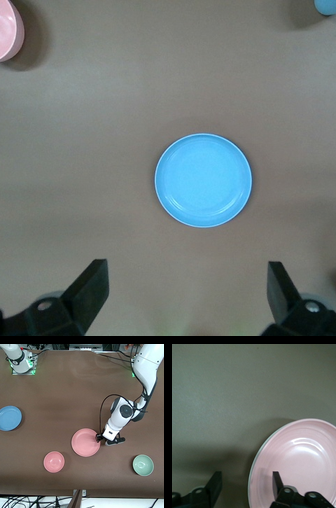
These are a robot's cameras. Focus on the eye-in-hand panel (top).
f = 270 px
How far apart are the jaw tips and the blue plate located at (203,180)? [metres]
0.411 meters.

